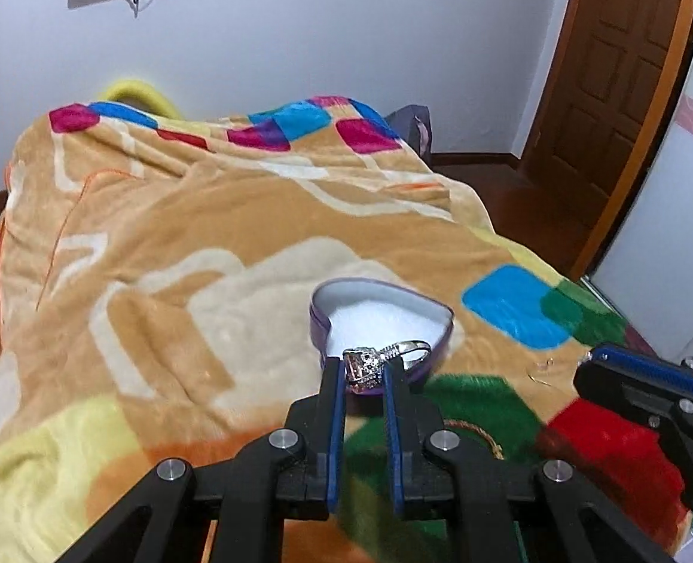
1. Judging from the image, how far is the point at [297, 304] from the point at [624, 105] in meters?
About 1.89m apart.
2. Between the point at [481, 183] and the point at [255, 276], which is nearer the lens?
The point at [255, 276] is nearer.
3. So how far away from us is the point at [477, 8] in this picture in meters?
Depth: 1.30m.
